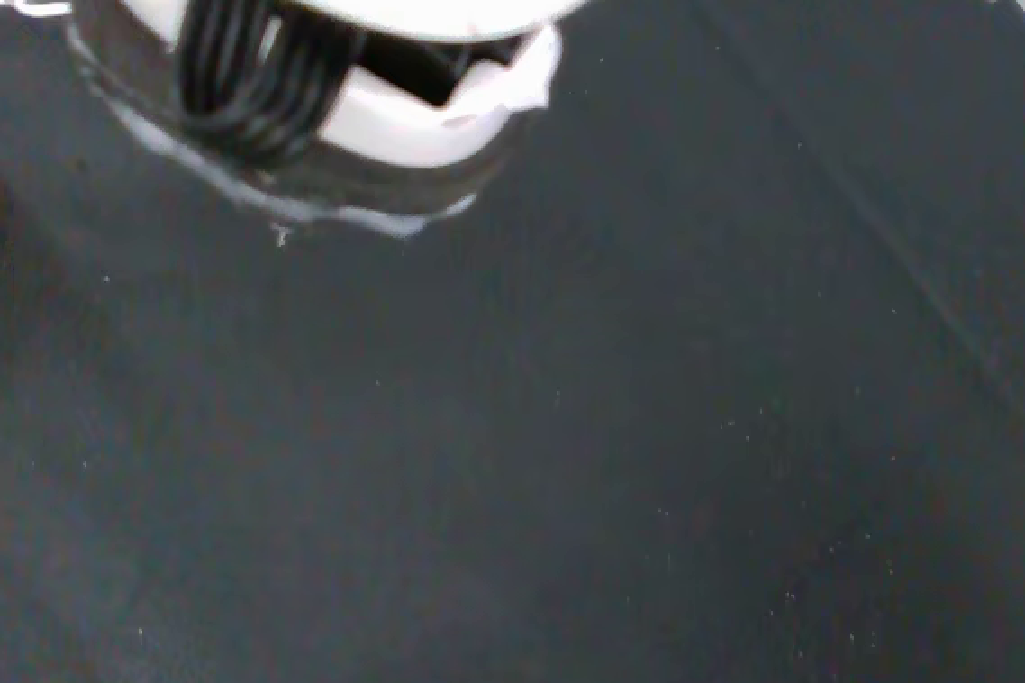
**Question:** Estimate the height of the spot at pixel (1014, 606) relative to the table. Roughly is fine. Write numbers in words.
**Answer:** Zero centimetres.

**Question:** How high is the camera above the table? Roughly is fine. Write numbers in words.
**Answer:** Thirty centimetres.

